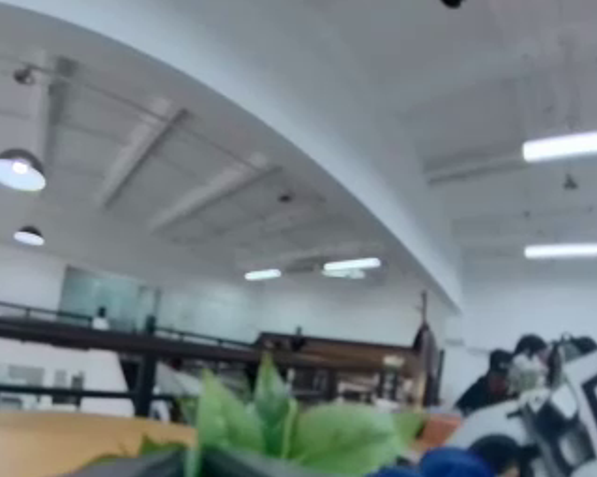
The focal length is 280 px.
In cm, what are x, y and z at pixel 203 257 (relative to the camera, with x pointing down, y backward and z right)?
(43.3, -706.6, -242.5)

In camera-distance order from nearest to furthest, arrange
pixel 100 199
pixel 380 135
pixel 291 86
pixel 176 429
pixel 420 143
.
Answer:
pixel 176 429, pixel 291 86, pixel 380 135, pixel 420 143, pixel 100 199

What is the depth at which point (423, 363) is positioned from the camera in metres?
2.288

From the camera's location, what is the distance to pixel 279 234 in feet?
20.815

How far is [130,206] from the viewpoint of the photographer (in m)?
5.561

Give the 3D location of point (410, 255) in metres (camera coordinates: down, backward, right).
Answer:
(0.147, -3.128, 1.186)

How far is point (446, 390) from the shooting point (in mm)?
4949

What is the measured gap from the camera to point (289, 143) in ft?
5.435

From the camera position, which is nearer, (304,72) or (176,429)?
(176,429)

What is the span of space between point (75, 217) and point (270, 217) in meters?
4.290

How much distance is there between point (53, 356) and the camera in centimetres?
416.8

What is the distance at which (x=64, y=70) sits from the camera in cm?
227.3

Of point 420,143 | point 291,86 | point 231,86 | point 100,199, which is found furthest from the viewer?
point 100,199

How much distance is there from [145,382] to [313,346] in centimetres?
603.6

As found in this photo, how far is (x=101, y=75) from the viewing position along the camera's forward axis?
8.334 ft

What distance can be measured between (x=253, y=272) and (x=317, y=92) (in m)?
5.701

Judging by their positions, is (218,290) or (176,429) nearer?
(176,429)

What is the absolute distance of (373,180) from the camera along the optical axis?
8.166 ft

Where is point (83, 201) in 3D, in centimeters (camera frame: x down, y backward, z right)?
(-110.3, -518.0, -464.4)

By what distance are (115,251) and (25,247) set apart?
2050 mm

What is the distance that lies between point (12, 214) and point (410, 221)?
22.584ft

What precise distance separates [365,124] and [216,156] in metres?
2.352

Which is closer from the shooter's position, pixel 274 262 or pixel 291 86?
pixel 291 86
